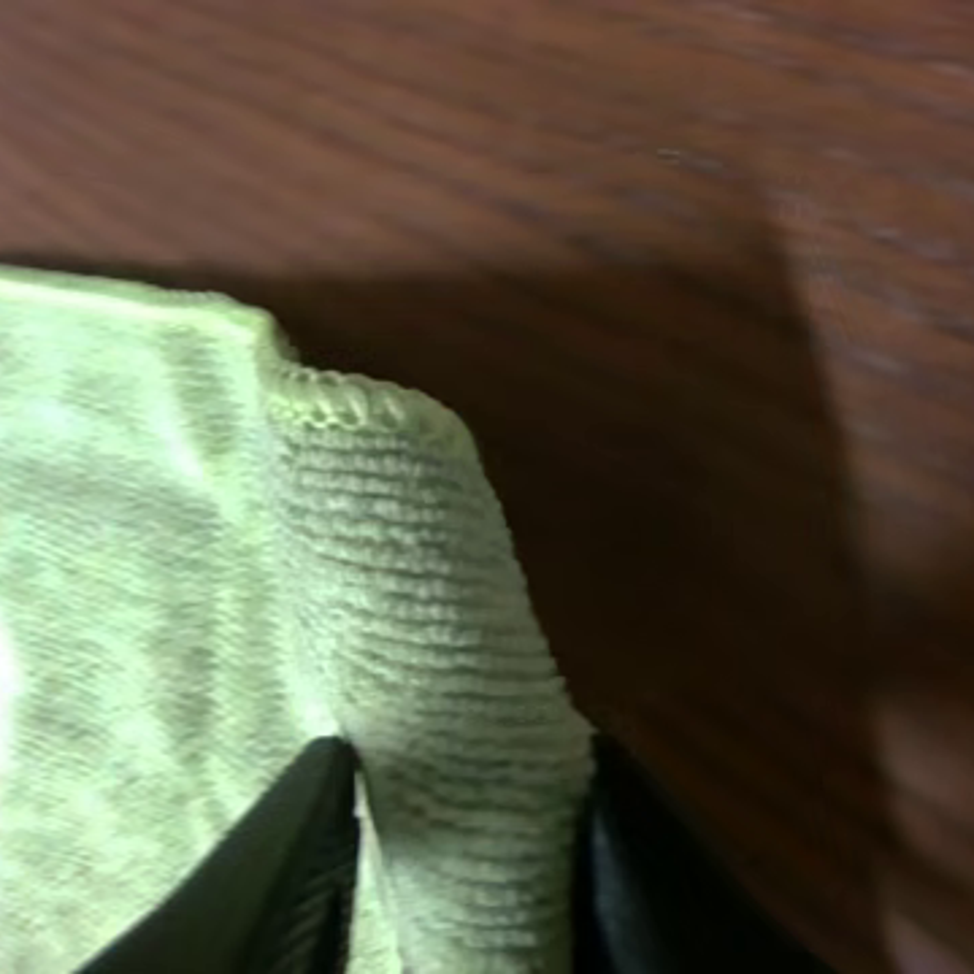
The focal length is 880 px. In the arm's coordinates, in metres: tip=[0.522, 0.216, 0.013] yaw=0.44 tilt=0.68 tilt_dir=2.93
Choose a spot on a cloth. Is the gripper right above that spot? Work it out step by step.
Cloth: at (158, 539)
Where the gripper would land: (452, 805)
Gap right in the image ≈ -0.068 m
Gap up in the image ≈ 0.023 m
Image right, in the arm's axes = (cos(yaw), sin(yaw)) = (cos(0.44), sin(0.44)) = (0.905, 0.426)
Image up, in the arm's axes = (-sin(yaw), cos(yaw)) = (-0.426, 0.905)
Move = gap right × image right + gap up × image up = -0.068 × (0.905, 0.426) + 0.023 × (-0.426, 0.905) = (-0.071, -0.008) m
Target = tip + move = (0.522, 0.216) + (-0.071, -0.008) = (0.451, 0.208) m
Length of the move = √((-0.071)² + (-0.008)²) = 0.071 m
Lined up (within 0.02 m)? 0.071 ≥ 0.02, so no
